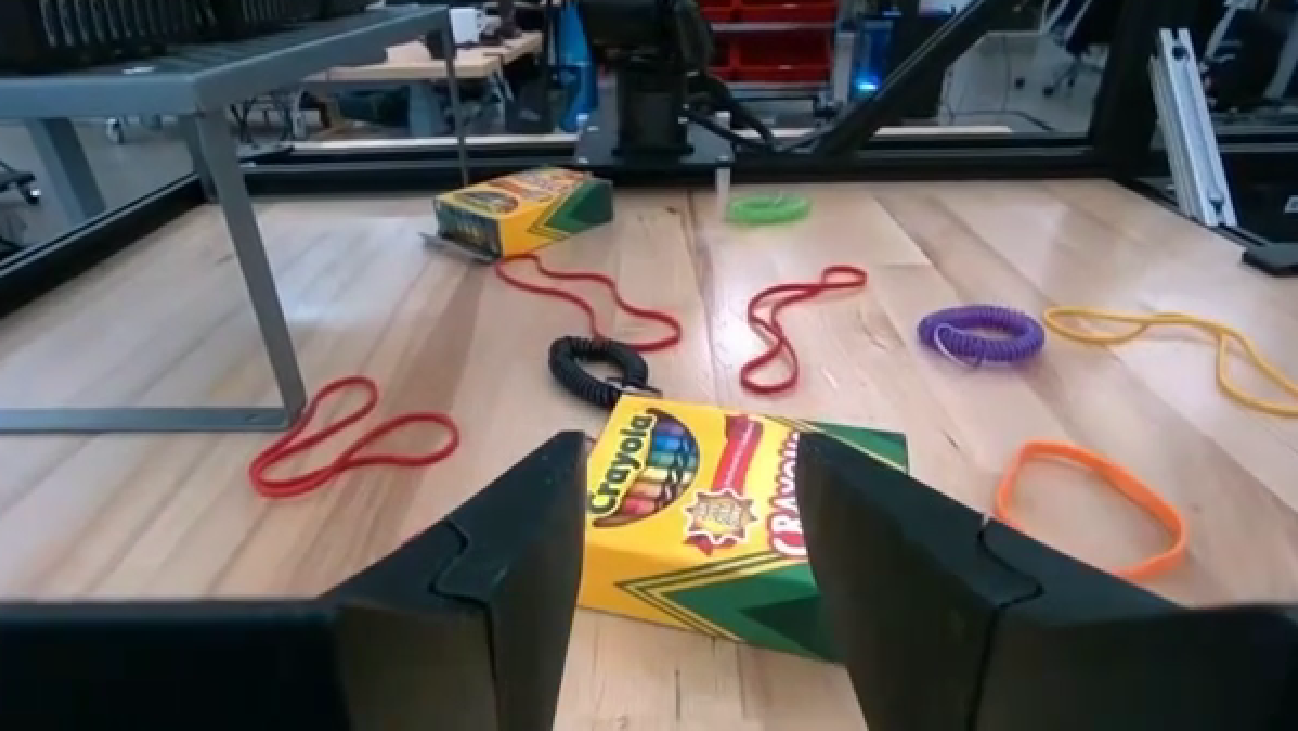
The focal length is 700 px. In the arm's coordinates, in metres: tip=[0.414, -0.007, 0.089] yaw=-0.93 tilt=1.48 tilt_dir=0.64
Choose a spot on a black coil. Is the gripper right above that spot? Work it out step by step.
Black coil: at (596, 363)
Going straight down, the gripper lands: below the picture
Offset right in the picture ≈ -0.031 m
Offset up in the picture ≈ 0.198 m
Picture right, in the arm's axes = (cos(yaw), sin(yaw)) = (cos(-0.93), sin(-0.93)) = (0.598, -0.802)
Picture up, in the arm's axes = (-sin(yaw), cos(yaw)) = (0.802, 0.598)
Move = offset right × picture right + offset up × picture up = -0.031 × (0.598, -0.802) + 0.198 × (0.802, 0.598) = (0.140, 0.143) m
Goal = tip + move = (0.414, -0.007) + (0.140, 0.143) = (0.554, 0.136) m
Distance to move = √(0.140² + 0.143²) = 0.200 m
Lined up (within 0.02 m)? 0.200 ≥ 0.02, so no
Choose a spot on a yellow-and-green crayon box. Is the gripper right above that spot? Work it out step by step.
Yellow-and-green crayon box: at (724, 517)
Going straight down, the gripper lands: below the picture
Offset right in the picture ≈ 0.012 m
Offset up in the picture ≈ 0.067 m
Picture right, in the arm's axes = (cos(yaw), sin(yaw)) = (cos(-0.93), sin(-0.93)) = (0.598, -0.802)
Picture up, in the arm's axes = (-sin(yaw), cos(yaw)) = (0.802, 0.598)
Move = offset right × picture right + offset up × picture up = 0.012 × (0.598, -0.802) + 0.067 × (0.802, 0.598) = (0.061, 0.030) m
Goal = tip + move = (0.414, -0.007) + (0.061, 0.030) = (0.475, 0.023) m
Distance to move = √(0.061² + 0.030²) = 0.068 m
Lined up (within 0.02 m)? 0.068 ≥ 0.02, so no
